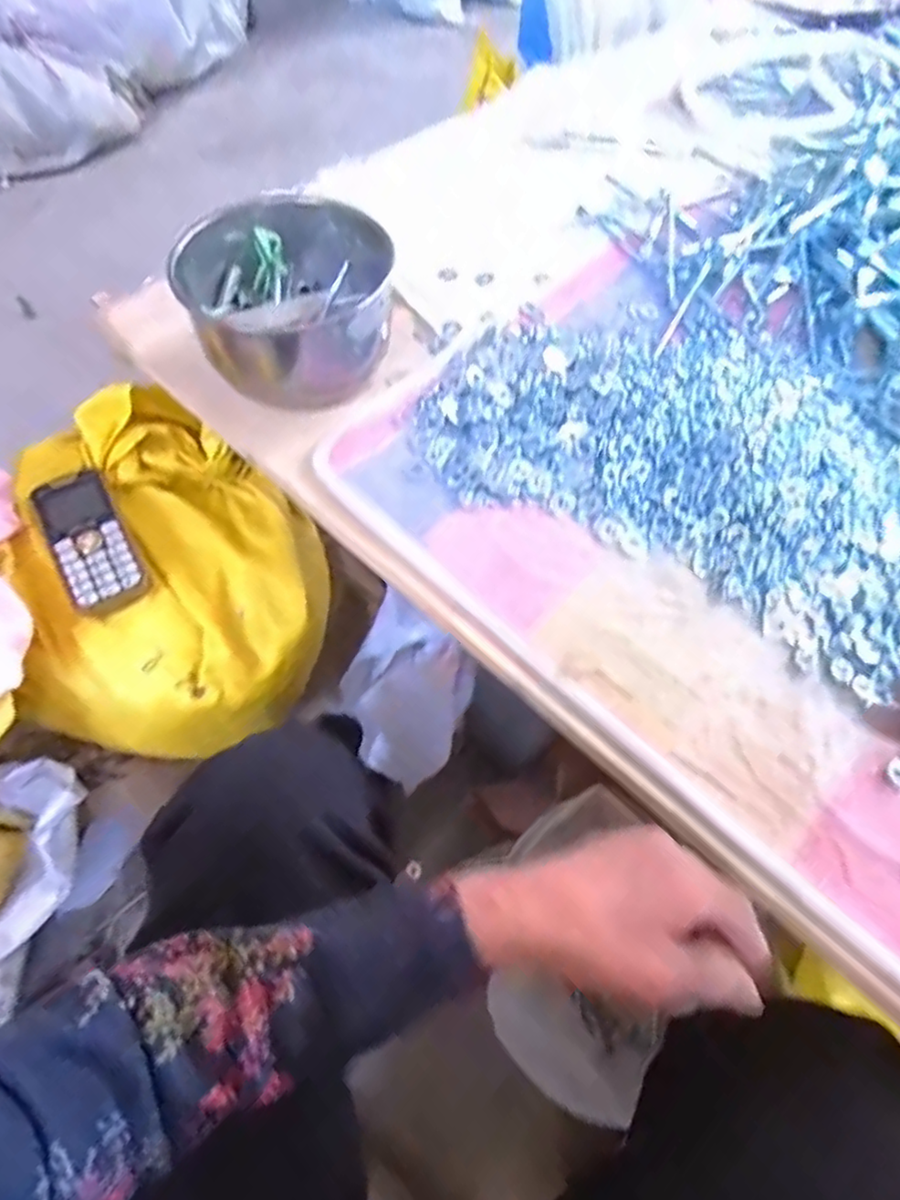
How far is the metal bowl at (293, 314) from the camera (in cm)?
51.3
